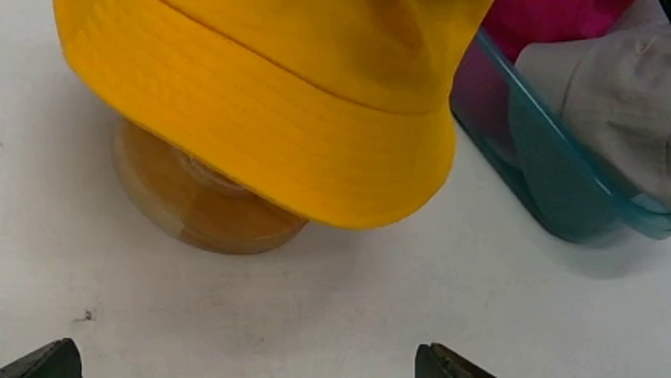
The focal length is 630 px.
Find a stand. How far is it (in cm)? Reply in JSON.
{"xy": [197, 210], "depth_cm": 40.2}
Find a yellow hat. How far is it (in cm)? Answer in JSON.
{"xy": [274, 66], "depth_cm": 28.3}
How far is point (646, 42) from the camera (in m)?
0.472
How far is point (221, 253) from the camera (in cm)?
42.0
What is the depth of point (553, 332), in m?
0.521
